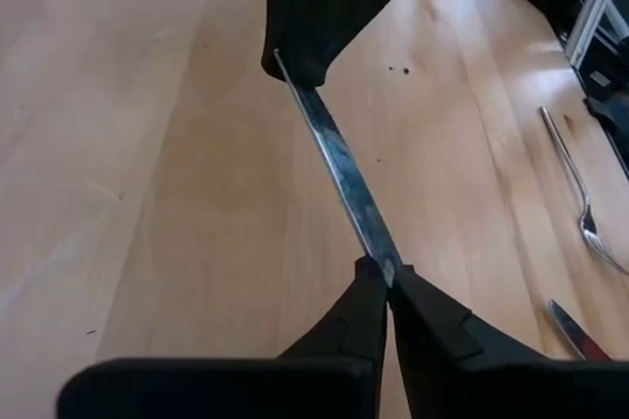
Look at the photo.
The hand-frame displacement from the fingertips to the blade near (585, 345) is 11.3 cm to the right, 8.2 cm down and 7.1 cm forward.
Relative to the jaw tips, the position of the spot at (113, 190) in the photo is higher.
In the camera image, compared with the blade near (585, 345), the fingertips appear higher.
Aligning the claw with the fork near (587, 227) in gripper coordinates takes 16.0 cm to the right and 5.0 cm down.
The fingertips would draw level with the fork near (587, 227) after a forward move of 16.4 cm.
